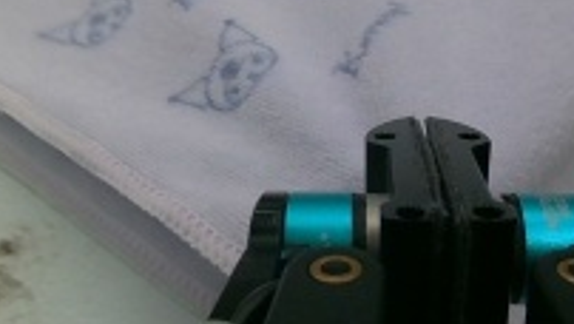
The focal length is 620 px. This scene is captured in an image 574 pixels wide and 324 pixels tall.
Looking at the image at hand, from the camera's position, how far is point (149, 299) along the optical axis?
0.16m

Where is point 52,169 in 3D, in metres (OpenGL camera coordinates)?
(-0.064, -0.002, -0.179)

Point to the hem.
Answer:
[186,214]

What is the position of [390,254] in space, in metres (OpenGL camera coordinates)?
(0.014, -0.012, -0.082)

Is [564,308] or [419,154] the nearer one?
[564,308]

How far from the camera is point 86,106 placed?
177 mm

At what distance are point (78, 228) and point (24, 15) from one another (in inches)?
2.97

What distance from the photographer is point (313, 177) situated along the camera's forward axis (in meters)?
0.15

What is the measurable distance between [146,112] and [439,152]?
0.10m

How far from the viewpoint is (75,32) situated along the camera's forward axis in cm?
19.5

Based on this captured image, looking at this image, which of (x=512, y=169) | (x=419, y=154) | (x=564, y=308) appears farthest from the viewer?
(x=512, y=169)

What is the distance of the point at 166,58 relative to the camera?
0.601 ft

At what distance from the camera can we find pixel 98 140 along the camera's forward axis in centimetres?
16.9

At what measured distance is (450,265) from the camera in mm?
83

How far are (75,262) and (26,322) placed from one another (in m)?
0.02

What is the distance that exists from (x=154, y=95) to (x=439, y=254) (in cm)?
11.5

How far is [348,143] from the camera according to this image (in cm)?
15.6

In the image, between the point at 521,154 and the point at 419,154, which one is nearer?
the point at 419,154
